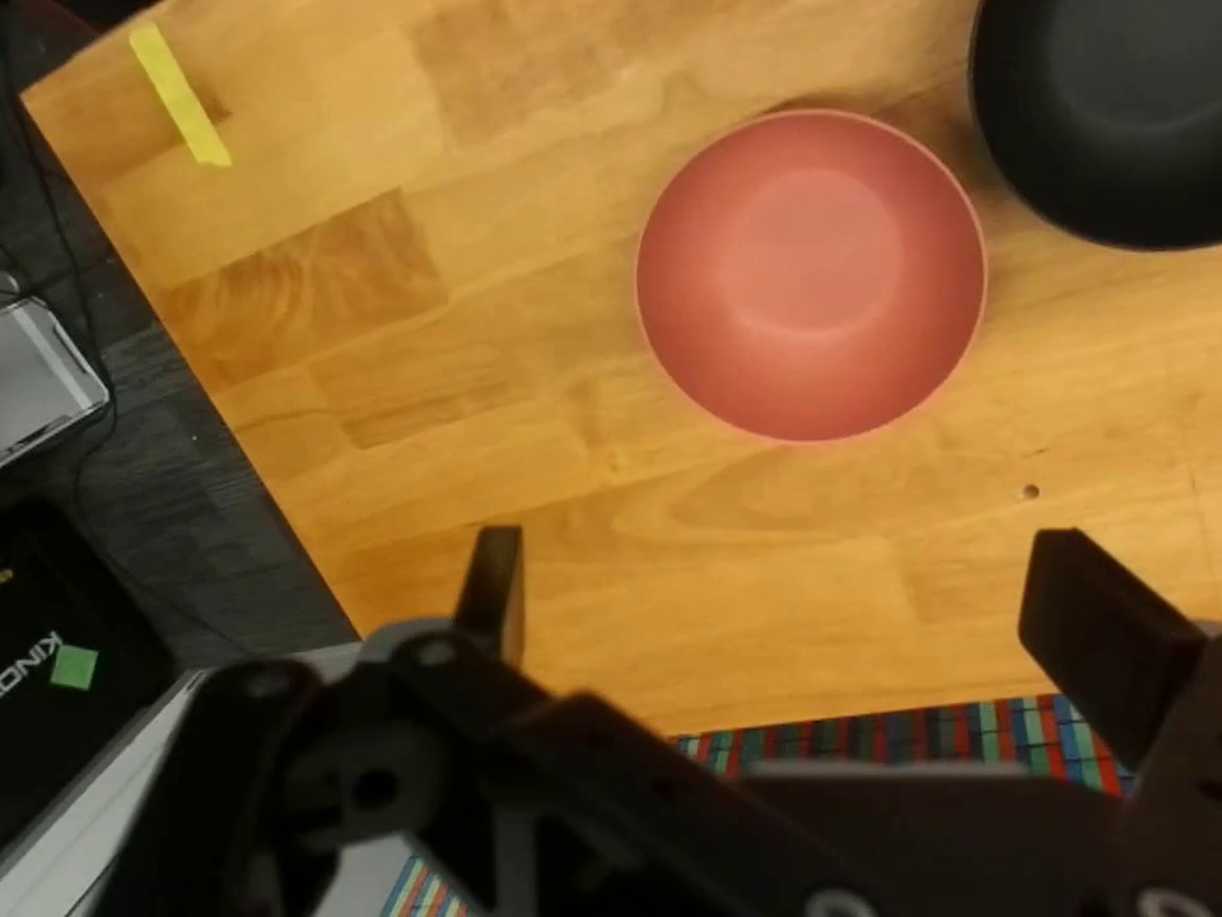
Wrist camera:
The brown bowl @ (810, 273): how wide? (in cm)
17.2 cm
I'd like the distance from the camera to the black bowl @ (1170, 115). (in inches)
17.1 in
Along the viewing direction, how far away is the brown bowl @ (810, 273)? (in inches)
20.5 in
